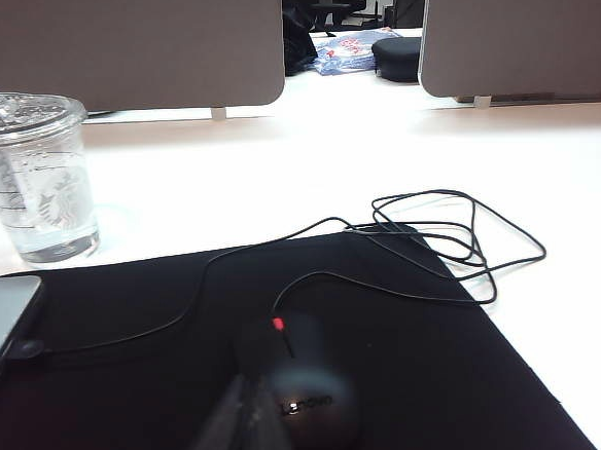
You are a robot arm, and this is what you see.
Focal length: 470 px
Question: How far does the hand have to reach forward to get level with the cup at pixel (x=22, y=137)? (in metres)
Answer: 0.239 m

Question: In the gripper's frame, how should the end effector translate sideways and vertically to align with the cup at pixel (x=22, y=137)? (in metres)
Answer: left: 0.186 m / down: 0.042 m

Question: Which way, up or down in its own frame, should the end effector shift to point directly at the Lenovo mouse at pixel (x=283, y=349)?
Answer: down

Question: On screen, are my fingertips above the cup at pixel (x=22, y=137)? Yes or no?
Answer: no

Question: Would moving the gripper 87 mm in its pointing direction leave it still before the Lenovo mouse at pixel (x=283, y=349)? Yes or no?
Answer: yes

